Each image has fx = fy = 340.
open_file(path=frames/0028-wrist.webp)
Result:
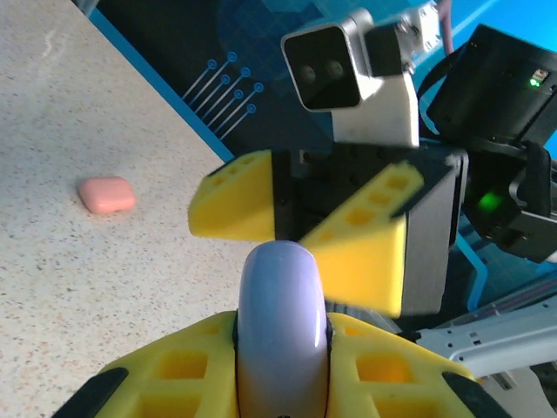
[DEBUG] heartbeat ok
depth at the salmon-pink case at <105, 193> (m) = 0.374
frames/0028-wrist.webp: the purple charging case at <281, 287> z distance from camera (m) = 0.072
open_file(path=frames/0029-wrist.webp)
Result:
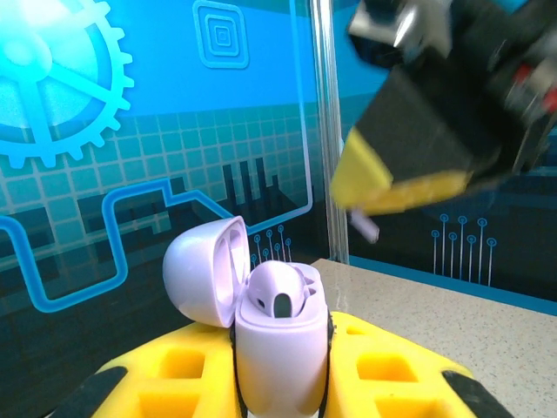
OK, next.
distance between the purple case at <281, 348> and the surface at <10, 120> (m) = 0.519
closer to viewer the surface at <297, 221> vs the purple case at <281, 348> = purple case at <281, 348>
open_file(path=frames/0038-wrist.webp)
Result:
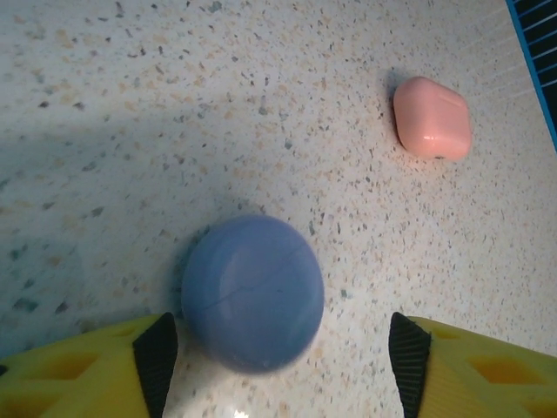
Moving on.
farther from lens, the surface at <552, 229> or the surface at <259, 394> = surface at <552, 229>
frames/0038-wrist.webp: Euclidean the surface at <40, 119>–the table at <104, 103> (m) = 0.018
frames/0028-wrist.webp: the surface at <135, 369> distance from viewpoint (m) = 0.066
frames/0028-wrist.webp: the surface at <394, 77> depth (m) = 0.162
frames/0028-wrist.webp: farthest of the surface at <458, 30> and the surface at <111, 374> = surface at <458, 30>
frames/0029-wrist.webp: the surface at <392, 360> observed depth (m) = 0.068
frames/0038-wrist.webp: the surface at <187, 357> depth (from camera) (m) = 0.103
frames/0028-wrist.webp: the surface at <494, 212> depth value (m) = 0.222
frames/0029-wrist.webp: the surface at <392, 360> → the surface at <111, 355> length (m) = 0.594
